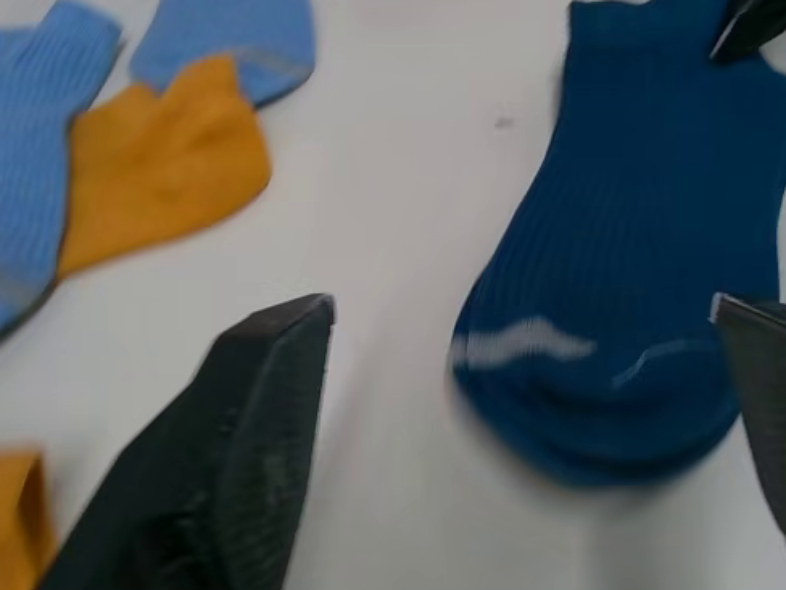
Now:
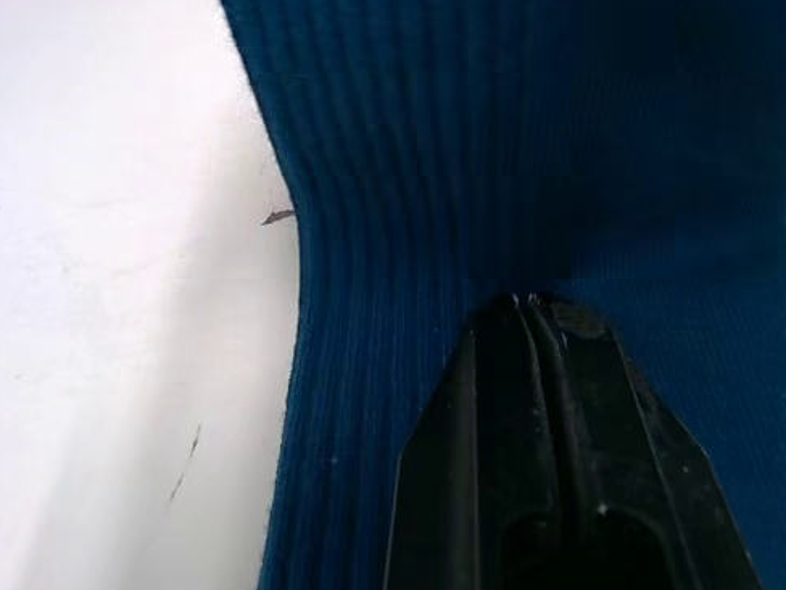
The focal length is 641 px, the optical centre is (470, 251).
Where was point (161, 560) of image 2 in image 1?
[437, 223]
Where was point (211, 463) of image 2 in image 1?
[461, 200]
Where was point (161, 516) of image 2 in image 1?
[438, 211]
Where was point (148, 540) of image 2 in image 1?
[432, 217]
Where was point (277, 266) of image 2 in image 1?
[501, 142]
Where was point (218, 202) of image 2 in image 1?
[477, 114]
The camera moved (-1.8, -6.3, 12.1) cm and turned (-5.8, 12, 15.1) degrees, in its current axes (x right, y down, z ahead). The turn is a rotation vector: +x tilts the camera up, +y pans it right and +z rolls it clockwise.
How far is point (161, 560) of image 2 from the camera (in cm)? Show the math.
Same point in image 1: (437, 223)
Lens distortion: small
Without the rotation = (437, 223) rotated by (5.8, -12, -15.1) degrees = (284, 184)
Parallax in y = 184 − 560 = -376 px
Pixels from centre = 184 − 251 = -67 px
Depth = (focal length × move down − pixels from centre × move ahead) ÷ parallax = (641 × (-6.3) − (-67) × 12.1) ÷ (-376) = (-4038.3 − (-810.7)) ÷ (-376) = -3227.6 ÷ (-376) = 8.6 cm
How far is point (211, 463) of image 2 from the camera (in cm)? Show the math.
Same point in image 1: (461, 200)
Lens distortion: small
Without the rotation = (461, 200) rotated by (5.8, -12, -15.1) degrees = (302, 155)
Parallax in y = 155 − 463 = -308 px
Pixels from centre = 155 − 251 = -96 px
Depth = (focal length × move down − pixels from centre × move ahead) ÷ parallax = (641 × (-6.3) − (-96) × 12.1) ÷ (-308) = (-4038.3 − (-1161.6)) ÷ (-308) = -2876.7 ÷ (-308) = 9.3 cm
